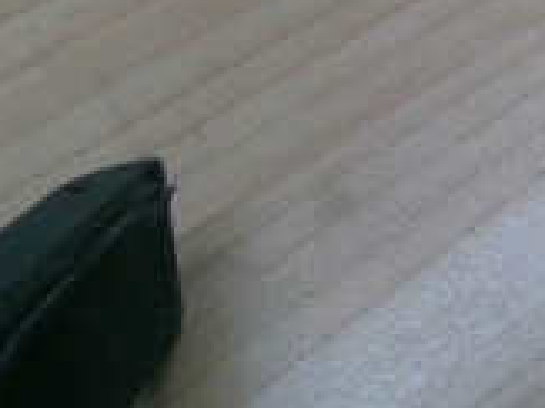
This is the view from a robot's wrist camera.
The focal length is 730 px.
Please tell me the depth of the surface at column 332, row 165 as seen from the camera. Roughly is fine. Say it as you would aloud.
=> Eleven centimetres.
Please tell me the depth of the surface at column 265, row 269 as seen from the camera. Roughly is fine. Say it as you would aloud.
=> Eleven centimetres.
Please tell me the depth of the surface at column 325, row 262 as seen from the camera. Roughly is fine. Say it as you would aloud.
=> Ten centimetres.
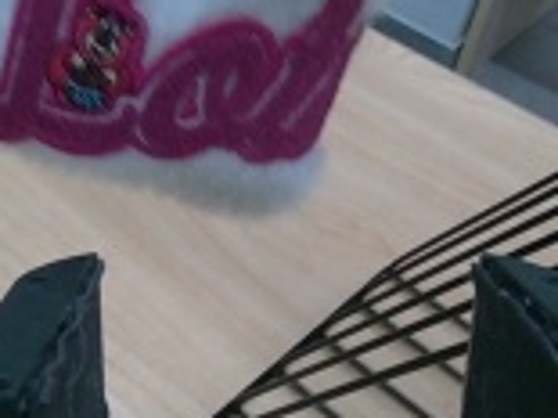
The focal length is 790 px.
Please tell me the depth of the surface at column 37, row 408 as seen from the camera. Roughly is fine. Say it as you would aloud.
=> Seven centimetres.
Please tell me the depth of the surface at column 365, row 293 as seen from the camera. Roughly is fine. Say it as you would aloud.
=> Forty-one centimetres.
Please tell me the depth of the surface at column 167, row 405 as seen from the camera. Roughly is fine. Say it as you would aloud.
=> Thirty-four centimetres.
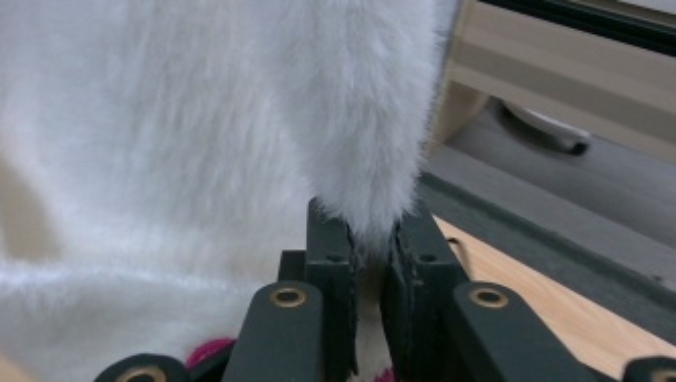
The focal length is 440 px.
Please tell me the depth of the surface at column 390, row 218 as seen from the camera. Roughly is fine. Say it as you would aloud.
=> Ten centimetres.
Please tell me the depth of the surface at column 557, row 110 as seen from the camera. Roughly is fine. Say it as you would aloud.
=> One hundred thirty-two centimetres.
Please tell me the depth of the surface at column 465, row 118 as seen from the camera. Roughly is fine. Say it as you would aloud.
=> One hundred eighty-seven centimetres.
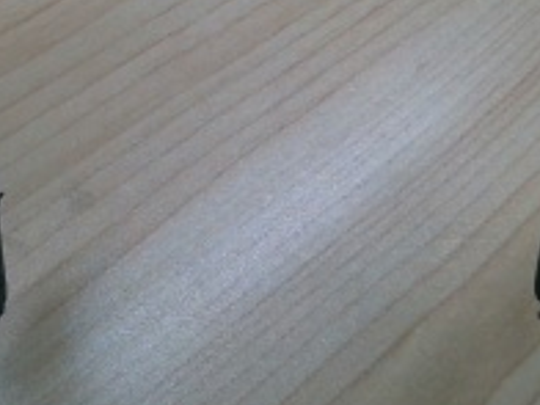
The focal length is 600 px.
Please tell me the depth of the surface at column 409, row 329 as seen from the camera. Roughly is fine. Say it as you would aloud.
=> Twelve centimetres.
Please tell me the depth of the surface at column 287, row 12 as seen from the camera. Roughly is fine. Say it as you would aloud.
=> Fifteen centimetres.
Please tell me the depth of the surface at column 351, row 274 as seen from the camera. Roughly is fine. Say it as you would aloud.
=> Thirteen centimetres.
